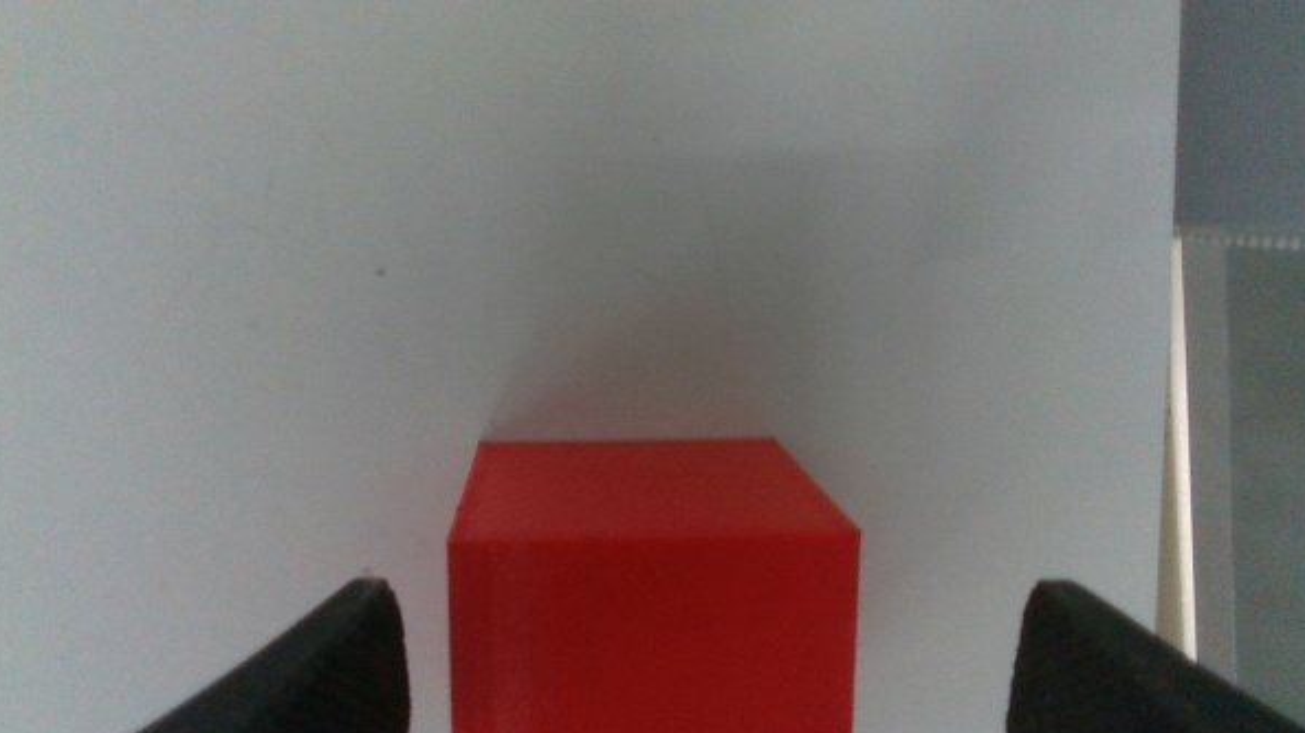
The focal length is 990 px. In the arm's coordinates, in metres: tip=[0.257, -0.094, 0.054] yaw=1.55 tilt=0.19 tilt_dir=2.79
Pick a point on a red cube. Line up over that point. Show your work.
Red cube: at (652, 606)
Where the gripper would land: (708, 646)
Error right in the image ≈ -0.007 m
Error up in the image ≈ 0.005 m
Image right, in the arm's axes = (cos(yaw), sin(yaw)) = (cos(1.55), sin(1.55)) = (0.021, 1.000)
Image up, in the arm's axes = (-sin(yaw), cos(yaw)) = (-1.000, 0.021)
Move = error right × image right + error up × image up = -0.007 × (0.021, 1.000) + 0.005 × (-1.000, 0.021) = (-0.005, -0.007) m
New position = tip + move = (0.257, -0.094) + (-0.005, -0.007) = (0.252, -0.101) m
Distance to move = √((-0.005)² + (-0.007)²) = 0.009 m
Lined up already (within 0.02 m)? 0.009 < 0.02, so yes
